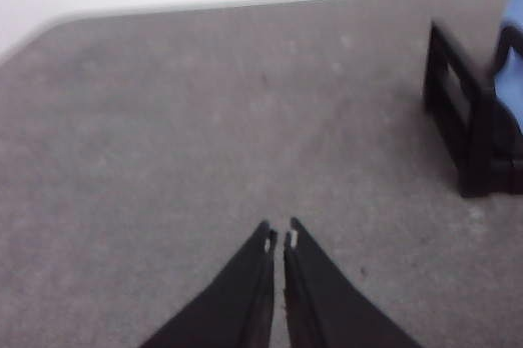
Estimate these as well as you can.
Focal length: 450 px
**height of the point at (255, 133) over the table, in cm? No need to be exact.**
Its height is 0 centimeters.

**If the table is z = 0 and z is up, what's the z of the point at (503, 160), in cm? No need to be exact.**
Its height is 2 centimeters.

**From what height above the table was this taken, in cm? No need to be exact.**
It's 21 centimeters up.

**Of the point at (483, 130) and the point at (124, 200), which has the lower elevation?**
The point at (124, 200) is lower.

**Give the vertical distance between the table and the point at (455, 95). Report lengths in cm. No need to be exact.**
Its height is 4 centimeters.

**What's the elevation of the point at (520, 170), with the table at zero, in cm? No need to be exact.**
It's 2 centimeters up.

